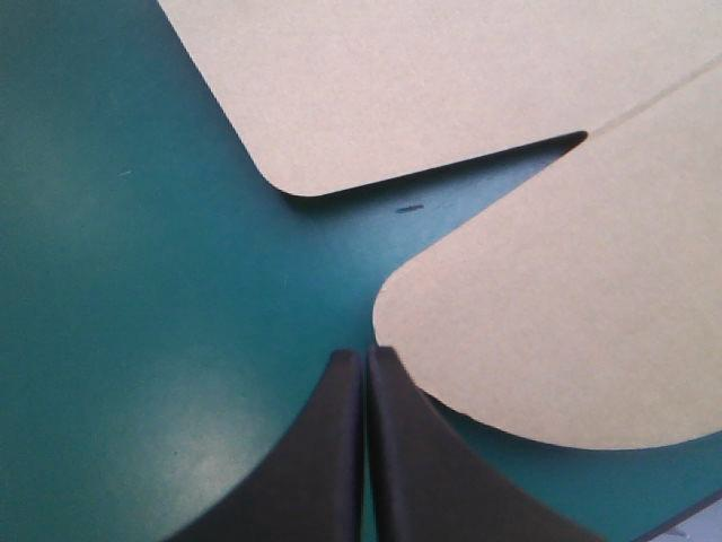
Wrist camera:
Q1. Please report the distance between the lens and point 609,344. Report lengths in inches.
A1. 6.8 in

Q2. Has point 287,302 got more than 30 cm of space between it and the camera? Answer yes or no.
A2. no

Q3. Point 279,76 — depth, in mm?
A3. 205 mm

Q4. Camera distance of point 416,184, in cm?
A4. 19.6 cm

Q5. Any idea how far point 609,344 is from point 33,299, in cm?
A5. 19.9 cm

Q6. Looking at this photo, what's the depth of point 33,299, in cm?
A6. 20.5 cm

